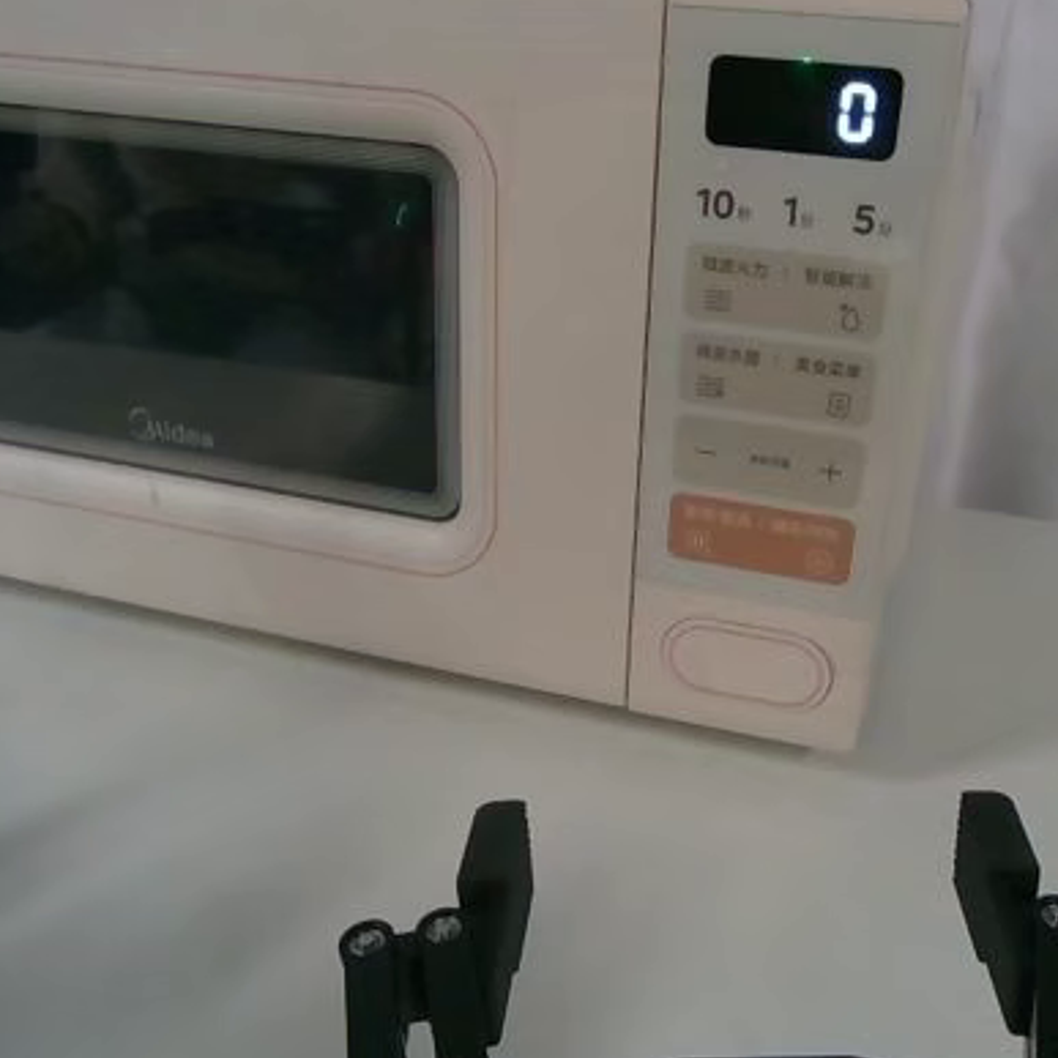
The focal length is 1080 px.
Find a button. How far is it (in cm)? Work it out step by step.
Location: (747, 665)
Edges: (663, 648), (832, 679)
Apparent size = √((832 - 663)² + (679 - 648)²) = 172 px
Physical size ≈ 5.7 cm
Distance from the camera = focal length · physical size / apparent size = 1080 · 5.7 / 172 = 35.8 cm
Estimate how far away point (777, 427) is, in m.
0.325
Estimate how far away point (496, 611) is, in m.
0.376
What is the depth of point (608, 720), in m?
0.393
